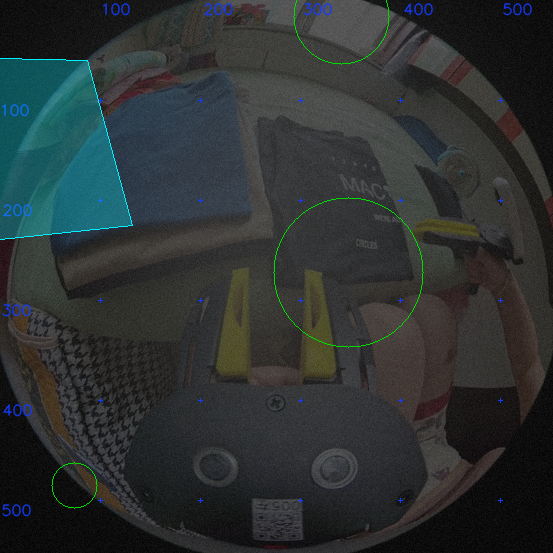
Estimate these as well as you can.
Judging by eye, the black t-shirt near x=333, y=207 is 10.2in from the camera.
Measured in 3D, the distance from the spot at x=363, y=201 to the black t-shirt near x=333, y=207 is 3.3in.
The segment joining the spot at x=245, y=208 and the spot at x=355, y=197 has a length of 9.1in.
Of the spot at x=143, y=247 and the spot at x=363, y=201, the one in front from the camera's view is the spot at x=143, y=247.
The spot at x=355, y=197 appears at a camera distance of 10.9in.
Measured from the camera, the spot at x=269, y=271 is 8.4in away.
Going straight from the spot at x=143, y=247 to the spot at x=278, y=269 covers 6.2in.
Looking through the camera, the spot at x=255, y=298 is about 8.3in away.
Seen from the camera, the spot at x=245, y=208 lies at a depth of 6.7in.
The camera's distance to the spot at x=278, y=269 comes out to 8.2in.
